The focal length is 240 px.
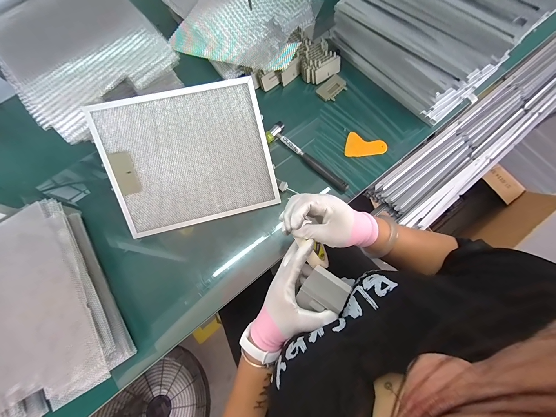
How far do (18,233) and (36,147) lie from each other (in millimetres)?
382

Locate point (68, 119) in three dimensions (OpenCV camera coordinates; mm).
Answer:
(-411, -175, 462)

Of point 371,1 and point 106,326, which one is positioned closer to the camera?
point 106,326

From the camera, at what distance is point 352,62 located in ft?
2.159

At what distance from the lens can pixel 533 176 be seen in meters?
1.191

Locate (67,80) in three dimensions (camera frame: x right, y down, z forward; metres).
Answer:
(-0.416, -0.254, 0.465)

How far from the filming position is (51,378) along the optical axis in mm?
399

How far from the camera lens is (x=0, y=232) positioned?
0.463 m

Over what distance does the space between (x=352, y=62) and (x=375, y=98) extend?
0.387ft

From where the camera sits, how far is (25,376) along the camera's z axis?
0.404 m

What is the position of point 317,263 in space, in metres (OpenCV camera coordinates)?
(0.061, 0.086, 0.368)

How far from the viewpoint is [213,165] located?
0.521m

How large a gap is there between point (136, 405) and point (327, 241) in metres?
0.933

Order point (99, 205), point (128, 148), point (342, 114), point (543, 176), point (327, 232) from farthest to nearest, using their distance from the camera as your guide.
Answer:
point (543, 176) > point (99, 205) > point (342, 114) > point (128, 148) > point (327, 232)

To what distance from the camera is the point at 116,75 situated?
0.468 m

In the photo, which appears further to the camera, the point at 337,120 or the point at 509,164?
the point at 509,164

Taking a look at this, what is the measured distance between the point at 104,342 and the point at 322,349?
1.273ft

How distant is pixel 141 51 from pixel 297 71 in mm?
380

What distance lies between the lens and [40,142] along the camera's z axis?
70.4 cm

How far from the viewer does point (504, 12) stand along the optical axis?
0.387m

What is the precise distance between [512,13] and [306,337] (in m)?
0.596

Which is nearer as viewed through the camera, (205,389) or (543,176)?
(205,389)

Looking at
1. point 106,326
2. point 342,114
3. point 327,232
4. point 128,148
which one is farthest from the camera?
point 342,114
